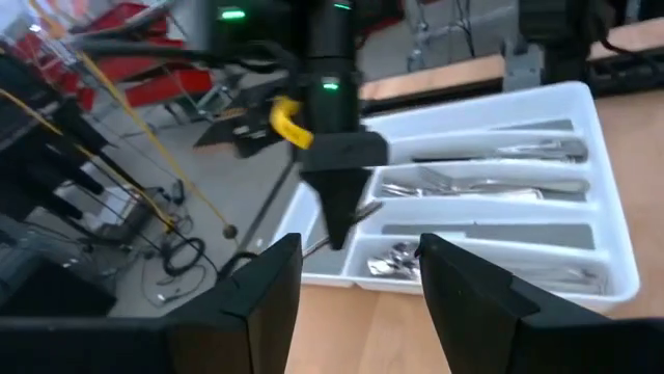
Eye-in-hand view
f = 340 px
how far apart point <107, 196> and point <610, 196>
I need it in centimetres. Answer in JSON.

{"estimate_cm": 322.3}

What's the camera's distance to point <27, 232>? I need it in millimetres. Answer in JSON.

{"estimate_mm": 2112}

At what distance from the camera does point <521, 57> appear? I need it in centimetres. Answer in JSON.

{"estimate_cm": 54.4}

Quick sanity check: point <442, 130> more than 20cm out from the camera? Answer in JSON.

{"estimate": true}

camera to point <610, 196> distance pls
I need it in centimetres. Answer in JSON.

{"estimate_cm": 32.4}

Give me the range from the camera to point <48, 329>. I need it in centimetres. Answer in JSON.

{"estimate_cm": 3.4}

